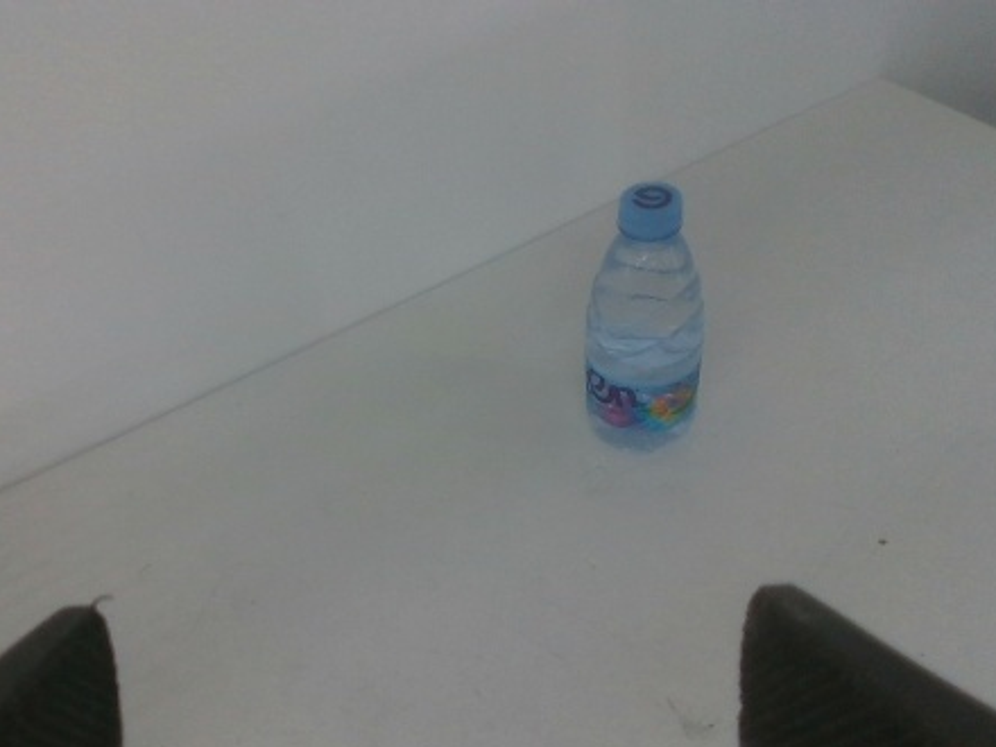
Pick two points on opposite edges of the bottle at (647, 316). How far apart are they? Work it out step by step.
Physical span ≈ 6.1 cm
Opposite edges: (587, 316), (702, 316)
Span in pixels = 702 - 587 = 115 px
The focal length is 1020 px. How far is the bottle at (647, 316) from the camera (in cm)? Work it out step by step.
Depth = focal length × physical span / span in pixels = 1020 × 6.1 / 115 = 54.1 cm
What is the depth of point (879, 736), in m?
0.089
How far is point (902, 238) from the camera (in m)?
0.707
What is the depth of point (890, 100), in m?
0.823
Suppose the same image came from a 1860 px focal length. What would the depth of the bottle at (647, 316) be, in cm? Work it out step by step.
Depth = focal length × physical span / span in pixels = 1860 × 6.1 / 115 = 98.7 cm
